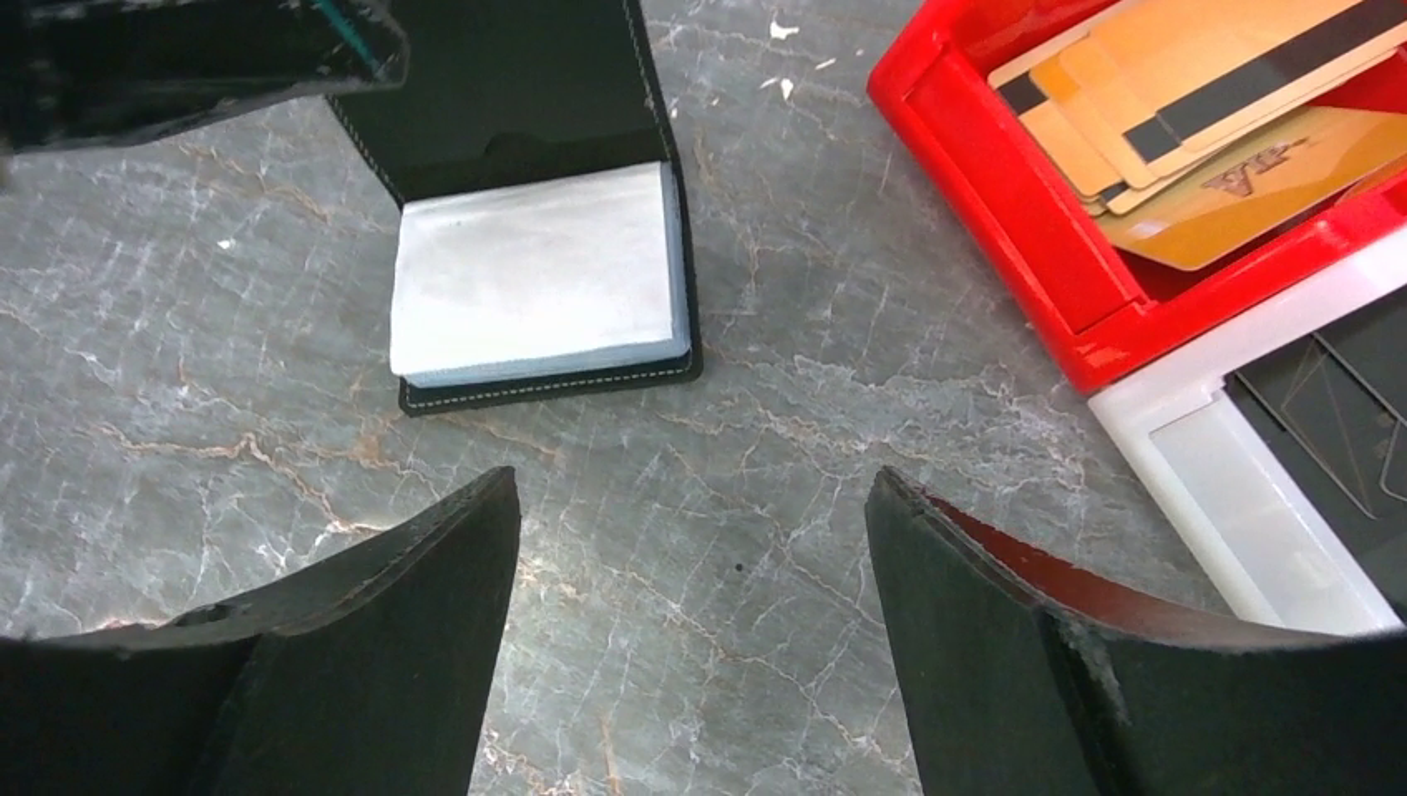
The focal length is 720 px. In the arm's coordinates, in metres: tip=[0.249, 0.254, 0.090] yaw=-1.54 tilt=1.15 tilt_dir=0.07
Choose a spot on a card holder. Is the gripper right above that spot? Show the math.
Card holder: at (525, 106)
Where the gripper would land: (719, 519)
Gap right in the picture ≈ -0.055 m
Gap up in the picture ≈ 0.122 m
Picture right, in the arm's axes = (cos(yaw), sin(yaw)) = (cos(-1.54), sin(-1.54)) = (0.031, -1.000)
Picture up, in the arm's axes = (-sin(yaw), cos(yaw)) = (1.000, 0.031)
Move = gap right · picture right + gap up · picture up = -0.055 · (0.031, -1.000) + 0.122 · (1.000, 0.031) = (0.120, 0.059) m
Target = tip + move = (0.249, 0.254) + (0.120, 0.059) = (0.369, 0.313) m
Distance to move = √(0.120² + 0.059²) = 0.134 m
Lined up (within 0.02 m)? 0.134 ≥ 0.02, so no
